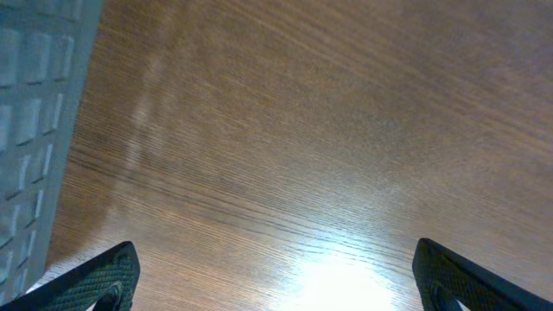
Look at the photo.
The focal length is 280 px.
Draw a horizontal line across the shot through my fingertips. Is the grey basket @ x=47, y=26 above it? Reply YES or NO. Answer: YES.
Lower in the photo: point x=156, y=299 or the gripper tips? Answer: In the photo, point x=156, y=299 appears lower than the gripper tips.
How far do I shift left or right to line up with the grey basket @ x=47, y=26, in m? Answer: The TCP must translate sideways to align with the grey basket, by 0.12 m left.
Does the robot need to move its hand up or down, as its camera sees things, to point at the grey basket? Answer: Judging by the wrist camera, the tool tip reaches alignment with the grey basket by moving up.
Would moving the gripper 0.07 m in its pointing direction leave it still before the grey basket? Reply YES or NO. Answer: YES
